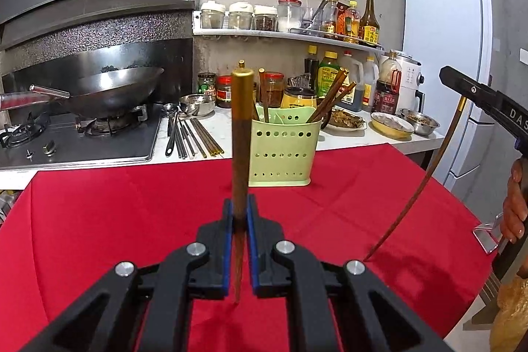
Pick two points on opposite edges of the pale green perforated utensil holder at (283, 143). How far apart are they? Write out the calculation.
Physical size: about 15.2 cm
Edge pixels: (282, 186), (287, 108)
Size in pixels = sqrt((287 - 282)^2 + (186 - 108)^2) = 78 px
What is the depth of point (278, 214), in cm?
35.1
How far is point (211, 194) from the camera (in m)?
0.388
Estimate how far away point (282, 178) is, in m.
0.414
